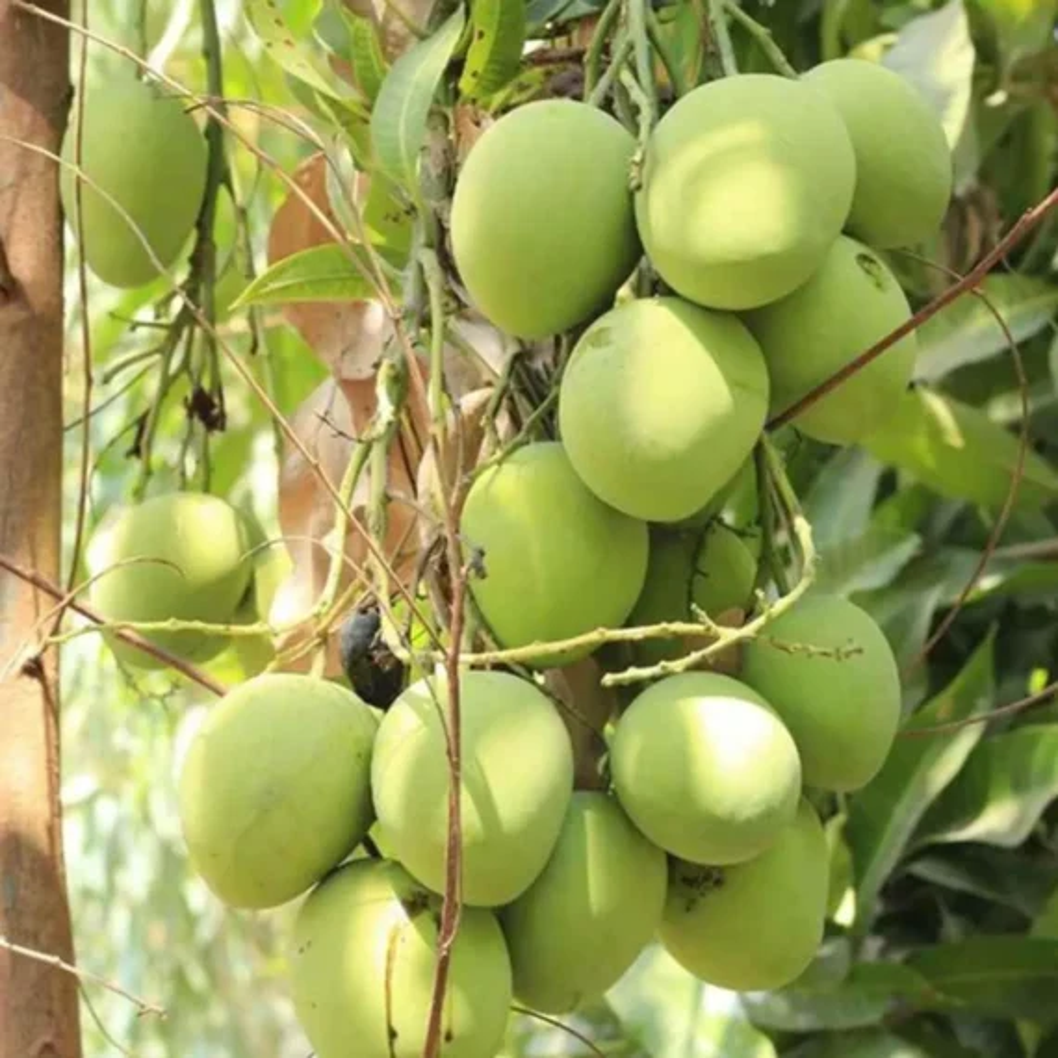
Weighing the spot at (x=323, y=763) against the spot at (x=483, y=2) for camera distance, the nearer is the spot at (x=323, y=763).
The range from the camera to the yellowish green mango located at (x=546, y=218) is 97.2 cm.
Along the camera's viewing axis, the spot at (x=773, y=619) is 99.0 cm out.
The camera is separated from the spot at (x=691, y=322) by 96.1 cm.
